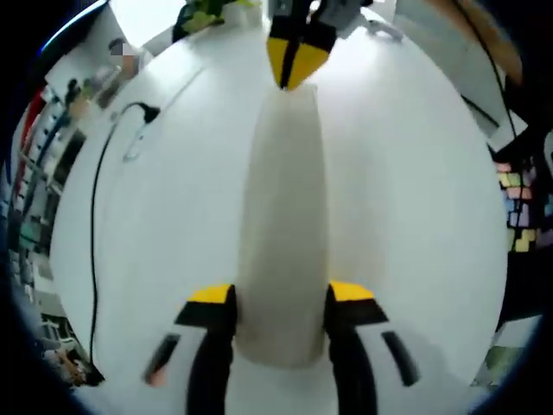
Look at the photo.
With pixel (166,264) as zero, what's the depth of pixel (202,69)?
About 14.2 centimetres further away.
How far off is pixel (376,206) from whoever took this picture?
13.8 centimetres from the camera.
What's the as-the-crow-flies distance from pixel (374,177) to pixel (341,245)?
6.9 centimetres or so.
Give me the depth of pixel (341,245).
The depth is 13.1 centimetres.
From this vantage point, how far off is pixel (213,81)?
About 24.8 centimetres from the camera.
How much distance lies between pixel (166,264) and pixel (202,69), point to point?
38.4 centimetres
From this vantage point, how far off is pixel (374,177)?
That's 14.7 centimetres.
